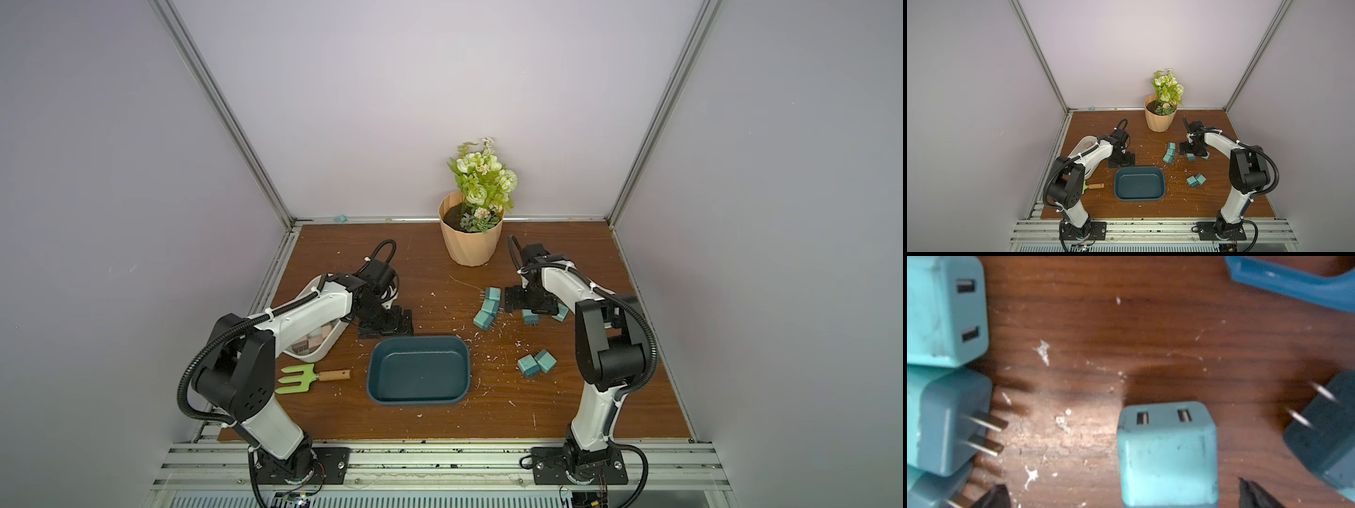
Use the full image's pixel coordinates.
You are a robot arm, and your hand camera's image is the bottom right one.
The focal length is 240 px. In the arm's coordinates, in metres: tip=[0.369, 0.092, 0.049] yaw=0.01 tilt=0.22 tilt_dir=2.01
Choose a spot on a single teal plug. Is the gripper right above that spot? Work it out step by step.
Single teal plug: pixel (1167, 466)
Going straight down, the gripper lands at: (1115, 490)
Gap right in the image ≈ 0.020 m
Gap up in the image ≈ 0.013 m
Image right, in the arm's axes = (cos(yaw), sin(yaw)) = (cos(0.01), sin(0.01)) = (1.000, 0.010)
Image up, in the arm's axes = (-sin(yaw), cos(yaw)) = (-0.010, 1.000)
Move = gap right × image right + gap up × image up = 0.020 × (1.000, 0.010) + 0.013 × (-0.010, 1.000) = (0.020, 0.013) m
Goal = tip + move = (0.369, 0.092) + (0.020, 0.013) = (0.389, 0.105) m
Distance to move = √(0.020² + 0.013²) = 0.024 m
Lined up (within 0.02 m)? 0.024 ≥ 0.02, so no
